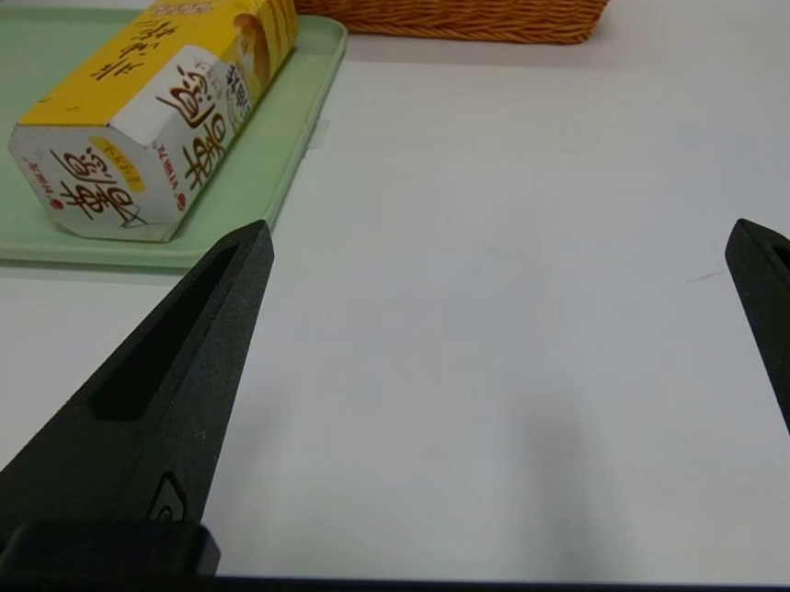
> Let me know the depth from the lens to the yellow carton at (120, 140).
9.1 in
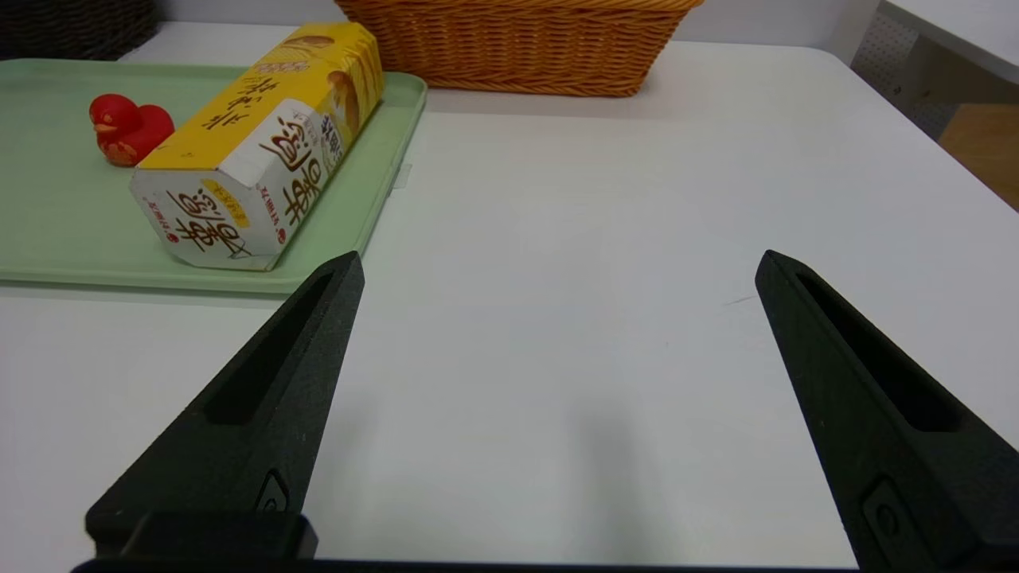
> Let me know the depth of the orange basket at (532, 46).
16.0 in
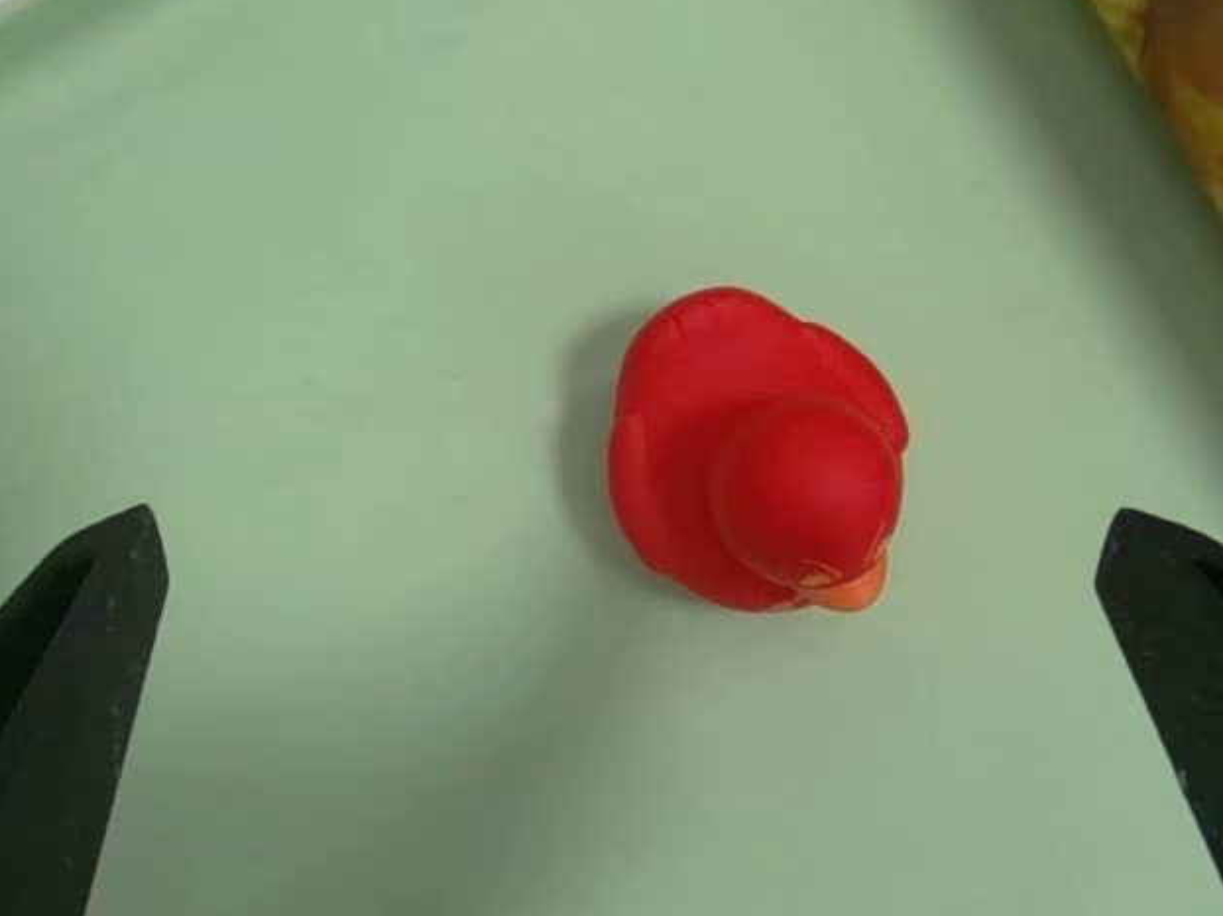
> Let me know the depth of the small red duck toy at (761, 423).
7.0 in
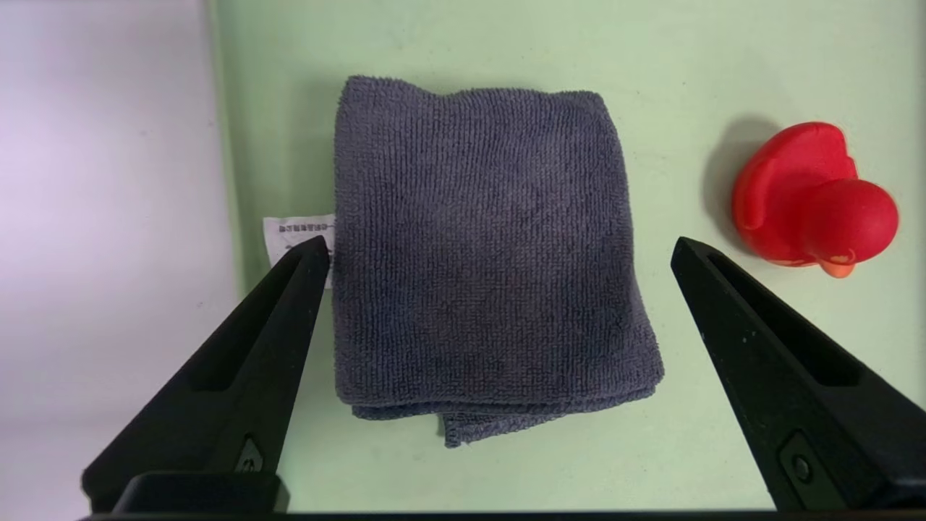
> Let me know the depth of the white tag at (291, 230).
6.3 in
